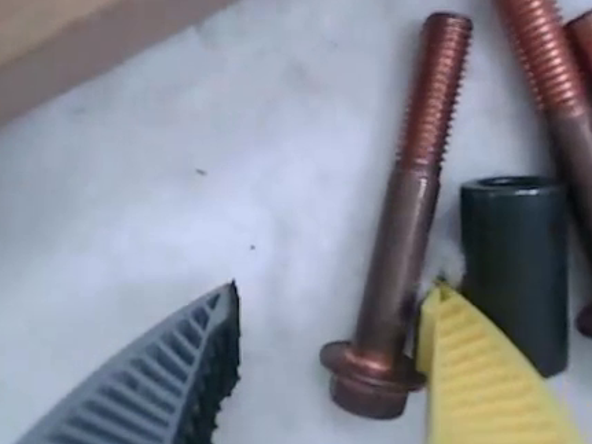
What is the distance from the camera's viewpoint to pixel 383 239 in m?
0.124

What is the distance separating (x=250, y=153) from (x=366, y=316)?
0.041 meters

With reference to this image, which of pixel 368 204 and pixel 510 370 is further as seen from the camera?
pixel 368 204

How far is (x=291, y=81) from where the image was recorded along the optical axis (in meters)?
0.125

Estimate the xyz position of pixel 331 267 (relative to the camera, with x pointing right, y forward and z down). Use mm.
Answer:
(8, 133, 10)

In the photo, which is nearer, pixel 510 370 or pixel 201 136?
pixel 510 370

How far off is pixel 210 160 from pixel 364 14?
4.3 cm

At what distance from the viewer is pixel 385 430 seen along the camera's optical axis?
0.140 m

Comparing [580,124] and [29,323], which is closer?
[580,124]

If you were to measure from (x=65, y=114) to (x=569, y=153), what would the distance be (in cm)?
10.1

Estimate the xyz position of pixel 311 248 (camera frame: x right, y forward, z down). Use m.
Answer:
(0.003, 0.132, 0.006)

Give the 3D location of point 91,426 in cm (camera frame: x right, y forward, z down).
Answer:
(-3.0, 9.1, 3.0)

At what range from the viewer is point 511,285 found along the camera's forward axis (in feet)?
0.384

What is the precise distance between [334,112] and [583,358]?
7.3cm

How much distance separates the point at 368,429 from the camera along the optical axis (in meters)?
0.140

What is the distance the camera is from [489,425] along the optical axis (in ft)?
0.304

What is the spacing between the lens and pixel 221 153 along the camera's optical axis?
0.129 m

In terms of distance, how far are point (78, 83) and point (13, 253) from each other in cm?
4.2

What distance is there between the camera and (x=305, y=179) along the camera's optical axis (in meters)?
0.129

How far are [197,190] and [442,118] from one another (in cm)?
5.2

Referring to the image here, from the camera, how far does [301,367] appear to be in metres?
0.138
